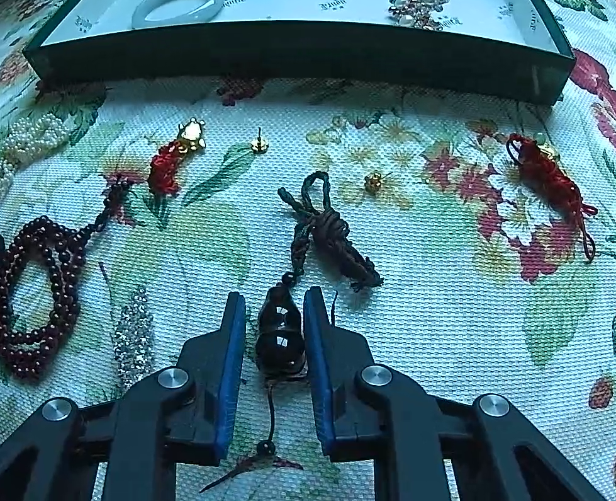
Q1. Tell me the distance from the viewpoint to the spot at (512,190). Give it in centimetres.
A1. Somewhere near 15.3cm.

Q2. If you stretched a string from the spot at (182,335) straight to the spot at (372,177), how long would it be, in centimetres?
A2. Roughly 9.6cm in a straight line.

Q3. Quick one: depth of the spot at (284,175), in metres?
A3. Maybe 0.162m.

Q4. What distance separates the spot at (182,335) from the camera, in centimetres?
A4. Depth: 13.5cm.

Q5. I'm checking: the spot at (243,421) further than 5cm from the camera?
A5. Yep

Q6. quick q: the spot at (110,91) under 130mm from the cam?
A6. Nope

